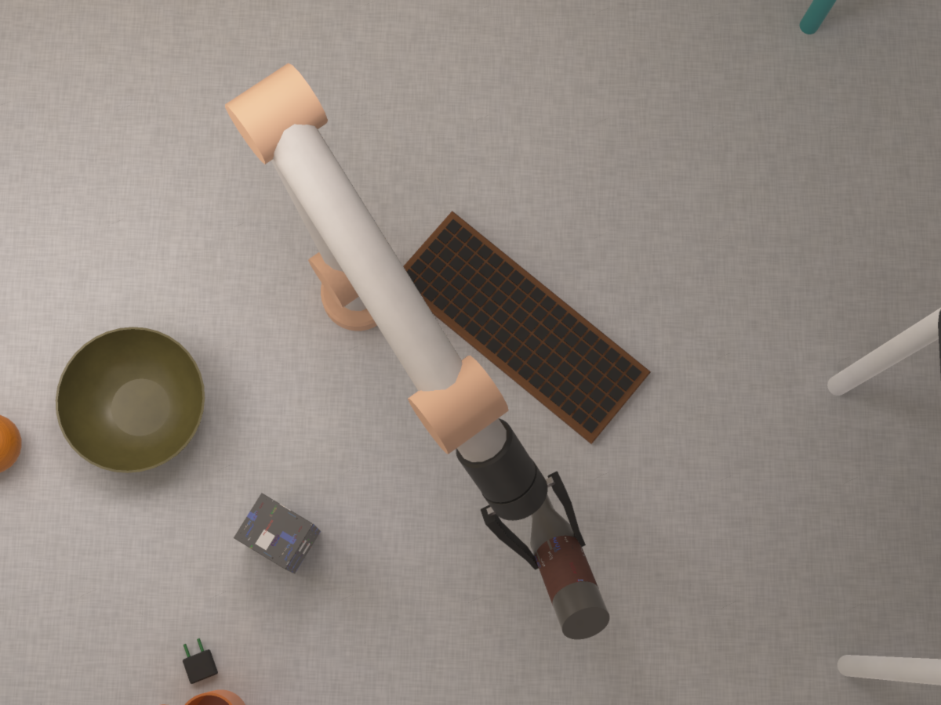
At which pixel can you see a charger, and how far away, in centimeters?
(199,664), 179.4 centimeters

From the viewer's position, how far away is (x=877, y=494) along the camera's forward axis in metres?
1.881

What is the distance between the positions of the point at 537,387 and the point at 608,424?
0.111 metres

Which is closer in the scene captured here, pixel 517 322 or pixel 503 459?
pixel 503 459

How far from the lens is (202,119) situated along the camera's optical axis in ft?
6.432

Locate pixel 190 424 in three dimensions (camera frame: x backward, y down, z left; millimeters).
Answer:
(-1842, 96, 375)

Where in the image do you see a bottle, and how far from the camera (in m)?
(567,575), 1.665 m

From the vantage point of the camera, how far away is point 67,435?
1800mm

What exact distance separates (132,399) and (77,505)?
16.0 cm

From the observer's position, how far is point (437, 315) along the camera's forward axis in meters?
1.900

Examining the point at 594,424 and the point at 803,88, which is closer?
the point at 594,424

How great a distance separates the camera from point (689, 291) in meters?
1.932

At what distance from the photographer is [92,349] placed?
1.835 meters

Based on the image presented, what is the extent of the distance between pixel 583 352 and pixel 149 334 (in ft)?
1.929

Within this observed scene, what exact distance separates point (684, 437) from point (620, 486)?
0.371 ft

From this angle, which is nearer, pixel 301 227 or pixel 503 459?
pixel 503 459

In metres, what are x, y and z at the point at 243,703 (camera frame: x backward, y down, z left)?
(-1.791, 0.457, 0.296)

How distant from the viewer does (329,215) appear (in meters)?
1.477

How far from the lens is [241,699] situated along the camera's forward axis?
1.791m
